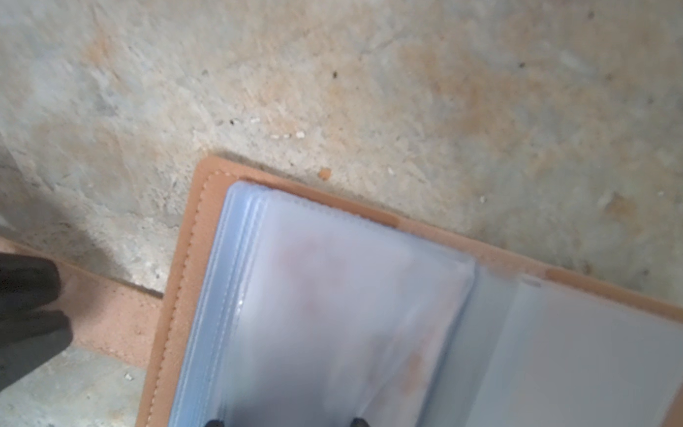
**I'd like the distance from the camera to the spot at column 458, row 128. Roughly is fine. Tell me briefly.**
The camera sees the spot at column 458, row 128 at a depth of 10cm.

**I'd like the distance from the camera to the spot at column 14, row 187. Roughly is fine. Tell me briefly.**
The camera sees the spot at column 14, row 187 at a depth of 8cm.

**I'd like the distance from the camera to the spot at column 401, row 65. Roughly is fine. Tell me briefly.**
The camera sees the spot at column 401, row 65 at a depth of 10cm.

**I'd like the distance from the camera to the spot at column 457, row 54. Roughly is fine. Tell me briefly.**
The camera sees the spot at column 457, row 54 at a depth of 10cm.

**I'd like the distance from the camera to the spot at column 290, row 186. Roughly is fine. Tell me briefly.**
The camera sees the spot at column 290, row 186 at a depth of 9cm.

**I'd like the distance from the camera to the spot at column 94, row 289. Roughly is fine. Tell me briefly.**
The camera sees the spot at column 94, row 289 at a depth of 8cm.

